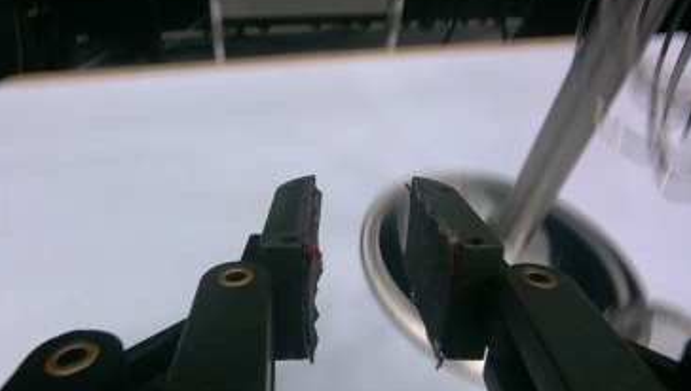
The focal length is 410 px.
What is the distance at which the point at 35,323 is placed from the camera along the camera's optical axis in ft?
0.553

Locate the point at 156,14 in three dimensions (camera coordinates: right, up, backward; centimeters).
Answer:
(-65.3, 62.6, -139.0)

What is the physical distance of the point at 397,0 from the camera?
5.612 ft

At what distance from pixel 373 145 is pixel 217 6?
142.5 cm

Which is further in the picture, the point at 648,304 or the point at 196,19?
the point at 196,19

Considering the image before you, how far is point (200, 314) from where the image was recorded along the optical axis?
0.061 meters

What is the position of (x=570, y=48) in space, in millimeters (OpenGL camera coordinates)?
(269, 176, -507)

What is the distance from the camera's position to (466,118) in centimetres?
34.8

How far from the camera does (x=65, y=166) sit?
0.247 metres

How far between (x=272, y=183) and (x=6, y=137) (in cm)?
18.2

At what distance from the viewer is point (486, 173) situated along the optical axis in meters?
0.292

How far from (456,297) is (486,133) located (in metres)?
0.278

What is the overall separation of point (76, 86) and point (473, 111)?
328 millimetres

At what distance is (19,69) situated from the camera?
3.733ft

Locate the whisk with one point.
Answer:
(672, 76)

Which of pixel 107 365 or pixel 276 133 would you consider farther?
pixel 276 133

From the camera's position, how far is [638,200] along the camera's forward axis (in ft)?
0.943

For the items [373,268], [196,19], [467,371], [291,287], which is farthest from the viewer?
[196,19]
